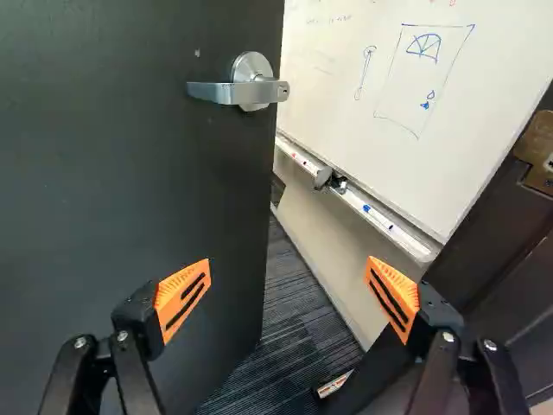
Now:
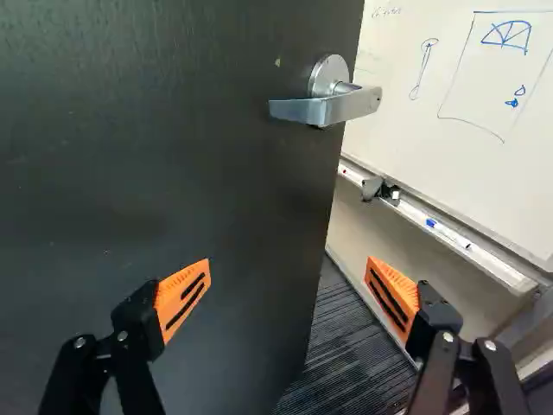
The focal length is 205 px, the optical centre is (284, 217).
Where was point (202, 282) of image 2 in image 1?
on the gripper
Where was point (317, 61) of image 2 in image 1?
[238, 56]
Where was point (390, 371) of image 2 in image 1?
[337, 345]
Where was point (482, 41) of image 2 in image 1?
[407, 50]
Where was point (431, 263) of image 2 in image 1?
[373, 247]
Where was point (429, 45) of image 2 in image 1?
[369, 51]
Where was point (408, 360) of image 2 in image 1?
[353, 337]
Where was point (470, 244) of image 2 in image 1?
[392, 225]
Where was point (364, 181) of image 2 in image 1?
[318, 172]
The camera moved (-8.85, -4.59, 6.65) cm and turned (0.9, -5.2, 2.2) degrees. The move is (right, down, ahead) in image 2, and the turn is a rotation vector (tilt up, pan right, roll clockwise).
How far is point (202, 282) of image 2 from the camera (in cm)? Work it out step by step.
Match in image 1: it moves with the camera, so can't triangulate
Depth by eye ≈ 17.6 cm
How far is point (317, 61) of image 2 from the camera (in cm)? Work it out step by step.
Match in image 1: (238, 56)
Lens distortion: small
Corrected for the turn = (238, 56) rotated by (-0.9, 5.2, -2.2) degrees = (252, 65)
Shift in x = 252 - 317 = -65 px
Pixels from centre = 252 - 284 = -32 px
Depth = (focal length × move right - pixels from centre × move ahead) / shift = (205 × (-8.85) - (-32) × 6.65) / (-65) = (-1814.25 - (-212.8)) / (-65) = -1601.45 / (-65) = 24.6 cm
